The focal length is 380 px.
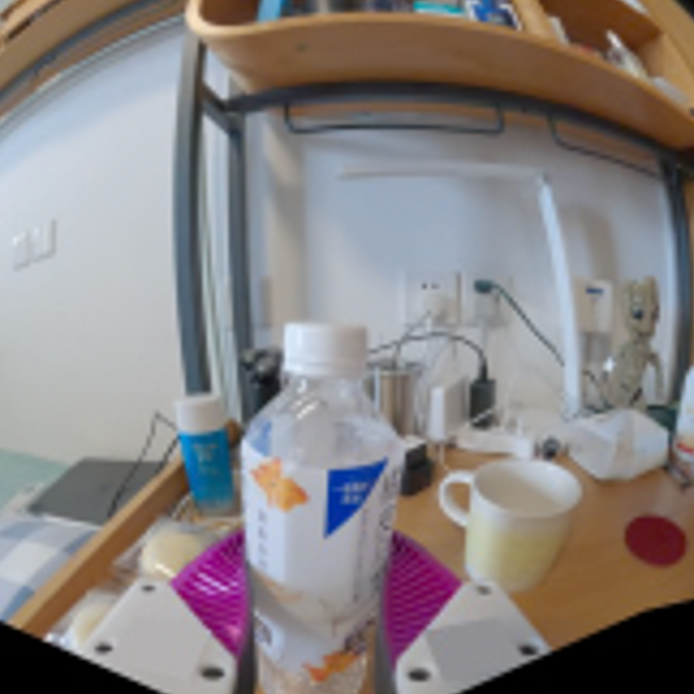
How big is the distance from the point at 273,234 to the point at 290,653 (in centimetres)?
56.0

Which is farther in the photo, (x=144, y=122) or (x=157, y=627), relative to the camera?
(x=144, y=122)

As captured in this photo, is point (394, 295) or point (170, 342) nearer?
point (394, 295)

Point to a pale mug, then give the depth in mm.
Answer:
(510,519), 213 mm

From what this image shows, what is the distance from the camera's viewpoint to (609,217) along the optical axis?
52.2 cm

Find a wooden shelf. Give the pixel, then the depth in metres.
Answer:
(390, 62), 0.356 metres

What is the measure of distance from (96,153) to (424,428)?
81.5 cm

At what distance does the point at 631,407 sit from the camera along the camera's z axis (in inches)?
17.45

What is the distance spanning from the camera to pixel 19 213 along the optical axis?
60.5cm

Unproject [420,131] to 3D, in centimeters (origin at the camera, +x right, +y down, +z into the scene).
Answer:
(12.5, -34.9, 52.8)

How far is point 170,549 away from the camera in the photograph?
0.738ft

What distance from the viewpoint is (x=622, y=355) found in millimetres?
461

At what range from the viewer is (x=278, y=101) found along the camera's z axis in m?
0.414

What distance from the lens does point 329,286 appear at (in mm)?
575

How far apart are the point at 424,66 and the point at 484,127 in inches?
8.04

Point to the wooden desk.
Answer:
[648, 588]

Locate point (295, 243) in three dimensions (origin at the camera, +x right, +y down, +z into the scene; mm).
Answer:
(-78, -163, 570)

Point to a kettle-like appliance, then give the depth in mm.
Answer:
(398,390), 446 mm

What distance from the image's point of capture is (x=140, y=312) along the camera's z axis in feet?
2.040

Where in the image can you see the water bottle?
(321, 545)

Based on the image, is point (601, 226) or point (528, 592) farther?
point (601, 226)

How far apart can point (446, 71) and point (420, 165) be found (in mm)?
144
